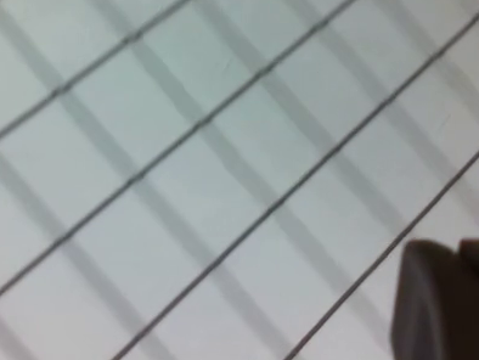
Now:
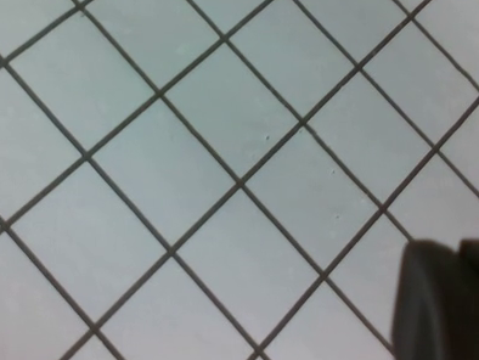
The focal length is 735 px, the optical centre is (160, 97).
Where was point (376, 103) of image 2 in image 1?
[291, 248]
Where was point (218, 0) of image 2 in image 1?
[133, 137]
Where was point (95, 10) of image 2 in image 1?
[0, 151]
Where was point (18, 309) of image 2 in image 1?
out of view
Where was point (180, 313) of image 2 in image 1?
out of view
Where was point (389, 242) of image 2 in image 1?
out of view
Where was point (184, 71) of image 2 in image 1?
[90, 216]
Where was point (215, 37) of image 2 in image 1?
[127, 177]
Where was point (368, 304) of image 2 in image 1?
out of view
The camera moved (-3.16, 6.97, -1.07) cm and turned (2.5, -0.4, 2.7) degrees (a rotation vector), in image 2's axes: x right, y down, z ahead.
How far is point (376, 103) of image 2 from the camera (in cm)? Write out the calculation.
Same point in image 1: (291, 248)
Lens distortion: small
Without the rotation = (291, 248) rotated by (-2.5, 0.4, -2.7) degrees = (305, 275)
Parallax in y = 275 - 103 = 172 px
Pixels from centre = 275 - 97 = 178 px
Depth = (focal length · move down - pixels from centre · move ahead) / parallax = (735 · 6.97 - 178 · (-1.07)) / 172 = (5122.95 - (-190.46)) / 172 = 5313.41 / 172 = 30.9 cm
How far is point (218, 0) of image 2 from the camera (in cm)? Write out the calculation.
Same point in image 1: (133, 137)
Lens distortion: small
Without the rotation = (133, 137) rotated by (-2.5, 0.4, -2.7) degrees = (141, 170)
Parallax in y = 170 - 0 = 170 px
Pixels from centre = 170 - 97 = 73 px
Depth = (focal length · move down - pixels from centre · move ahead) / parallax = (735 · 6.97 - 73 · (-1.07)) / 170 = (5122.95 - (-78.11)) / 170 = 5201.06 / 170 = 30.6 cm
